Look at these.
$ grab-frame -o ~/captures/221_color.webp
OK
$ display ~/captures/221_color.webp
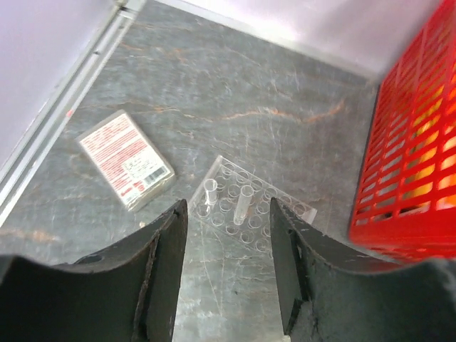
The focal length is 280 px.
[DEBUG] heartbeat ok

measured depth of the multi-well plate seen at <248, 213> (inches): 14
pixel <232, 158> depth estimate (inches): 15
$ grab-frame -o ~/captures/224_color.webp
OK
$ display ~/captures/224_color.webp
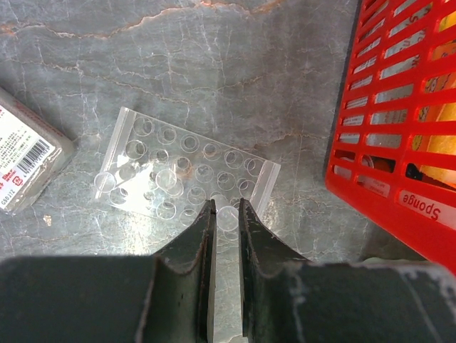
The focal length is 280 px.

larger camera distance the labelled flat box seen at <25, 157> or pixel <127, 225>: pixel <127, 225>
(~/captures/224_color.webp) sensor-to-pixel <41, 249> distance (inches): 10
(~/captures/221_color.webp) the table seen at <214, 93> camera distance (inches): 16
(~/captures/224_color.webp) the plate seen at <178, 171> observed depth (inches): 10
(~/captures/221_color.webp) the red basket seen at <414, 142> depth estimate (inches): 10
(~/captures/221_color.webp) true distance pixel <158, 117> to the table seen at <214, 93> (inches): 3
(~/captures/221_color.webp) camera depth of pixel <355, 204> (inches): 14
